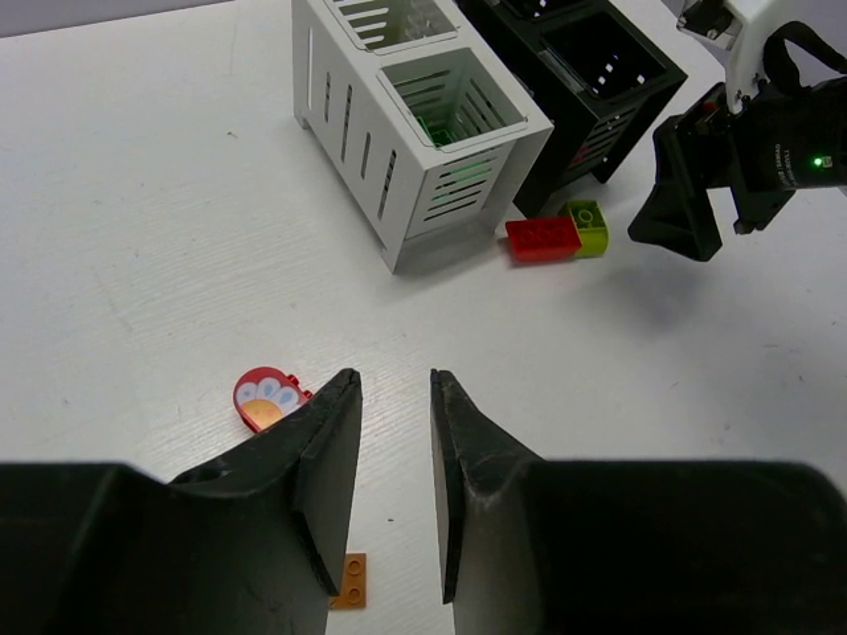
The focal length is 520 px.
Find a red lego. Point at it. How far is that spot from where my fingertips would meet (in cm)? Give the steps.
Where the fingertips would meet: pixel (394, 380), depth ≈ 14.9 cm
Red lego: pixel (539, 238), depth ≈ 45.0 cm
Ahead = object depth - fingertip depth = 45.0 - 14.9 = 30.1 cm
Right of the fingertips ≈ 11.4 cm
Down from the fingertips ≈ -8.9 cm
Distance = √(ahead² + right² + down²) = √(30.1² + 11.4² + (-8.9)²) = 33.4 cm
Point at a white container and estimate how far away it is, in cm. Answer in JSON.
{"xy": [395, 76], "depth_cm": 36.0}
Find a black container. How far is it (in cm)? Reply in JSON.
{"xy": [553, 60], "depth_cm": 38.3}
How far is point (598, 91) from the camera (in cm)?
46.2
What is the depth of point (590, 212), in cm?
48.0
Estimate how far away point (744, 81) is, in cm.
30.6
